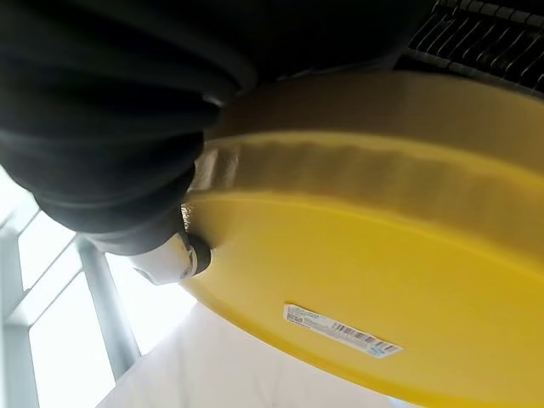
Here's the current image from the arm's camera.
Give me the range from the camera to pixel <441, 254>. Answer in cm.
Approximately 9cm

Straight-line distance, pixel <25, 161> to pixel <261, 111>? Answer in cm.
Approximately 6cm

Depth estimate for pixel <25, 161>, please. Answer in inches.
Approximately 2in

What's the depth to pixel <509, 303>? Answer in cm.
Approximately 9cm

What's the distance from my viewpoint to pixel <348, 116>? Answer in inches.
Approximately 3in

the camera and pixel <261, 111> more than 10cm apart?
No

